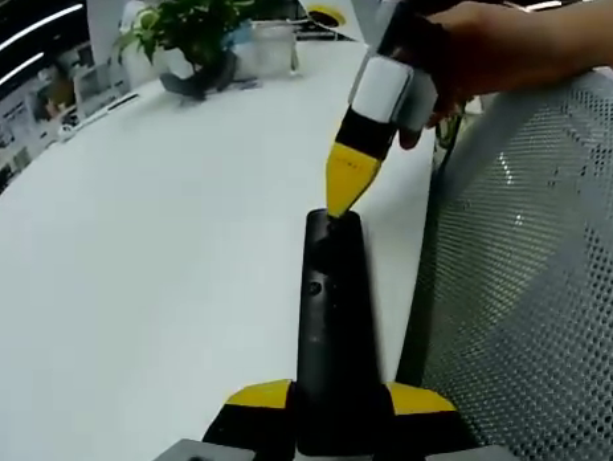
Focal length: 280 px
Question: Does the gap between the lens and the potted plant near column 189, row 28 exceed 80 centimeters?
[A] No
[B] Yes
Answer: [A] No

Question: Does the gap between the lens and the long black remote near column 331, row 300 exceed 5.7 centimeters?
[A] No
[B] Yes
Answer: [B] Yes

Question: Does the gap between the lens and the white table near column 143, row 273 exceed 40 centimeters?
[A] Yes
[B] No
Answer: [B] No

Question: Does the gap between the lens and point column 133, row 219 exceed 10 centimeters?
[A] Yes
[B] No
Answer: [A] Yes

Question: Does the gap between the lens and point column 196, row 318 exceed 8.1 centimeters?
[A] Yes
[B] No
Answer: [A] Yes

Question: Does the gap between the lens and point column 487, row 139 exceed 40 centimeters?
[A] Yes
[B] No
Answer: [B] No

